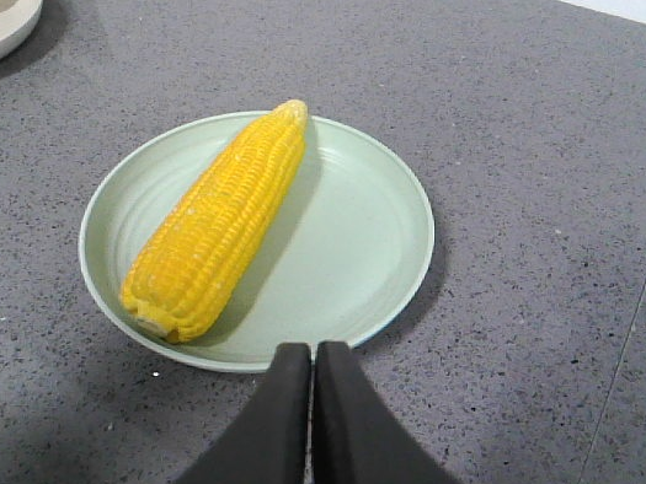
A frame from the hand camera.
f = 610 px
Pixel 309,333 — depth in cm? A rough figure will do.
29 cm
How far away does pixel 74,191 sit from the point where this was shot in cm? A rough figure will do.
37 cm
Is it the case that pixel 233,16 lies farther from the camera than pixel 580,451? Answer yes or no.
yes
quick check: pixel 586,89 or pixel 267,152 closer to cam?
pixel 267,152
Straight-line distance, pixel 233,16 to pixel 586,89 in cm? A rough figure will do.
28 cm
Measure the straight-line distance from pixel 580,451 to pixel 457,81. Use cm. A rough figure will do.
28 cm
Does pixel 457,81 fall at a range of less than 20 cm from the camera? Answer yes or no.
no
